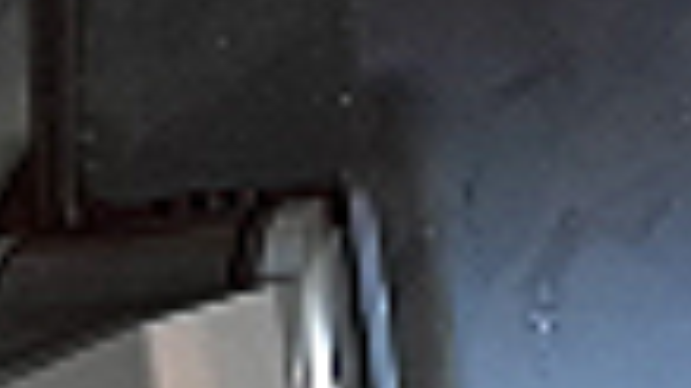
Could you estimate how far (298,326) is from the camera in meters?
0.324

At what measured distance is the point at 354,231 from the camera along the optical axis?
37.2 centimetres

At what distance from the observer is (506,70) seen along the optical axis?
401mm

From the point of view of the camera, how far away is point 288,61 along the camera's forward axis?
0.460 meters

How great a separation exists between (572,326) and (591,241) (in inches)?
1.58

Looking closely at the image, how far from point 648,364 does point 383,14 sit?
0.208 metres

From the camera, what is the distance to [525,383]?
0.390 meters

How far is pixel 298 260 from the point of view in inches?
13.29

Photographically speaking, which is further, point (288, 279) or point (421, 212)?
point (421, 212)

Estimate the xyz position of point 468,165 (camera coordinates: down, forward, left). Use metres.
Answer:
(-0.014, 0.402, -0.059)

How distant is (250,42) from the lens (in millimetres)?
468

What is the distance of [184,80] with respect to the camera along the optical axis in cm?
47.5

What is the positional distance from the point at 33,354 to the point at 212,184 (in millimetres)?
253

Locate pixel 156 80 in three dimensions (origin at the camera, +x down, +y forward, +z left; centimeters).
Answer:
(-6.7, 48.1, 11.2)

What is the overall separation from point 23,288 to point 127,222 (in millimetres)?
56

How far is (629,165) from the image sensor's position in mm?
384

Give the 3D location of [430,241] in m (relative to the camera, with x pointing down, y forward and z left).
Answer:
(0.023, 0.404, -0.041)

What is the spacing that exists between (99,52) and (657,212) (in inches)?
12.85

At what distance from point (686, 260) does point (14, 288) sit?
0.302 meters
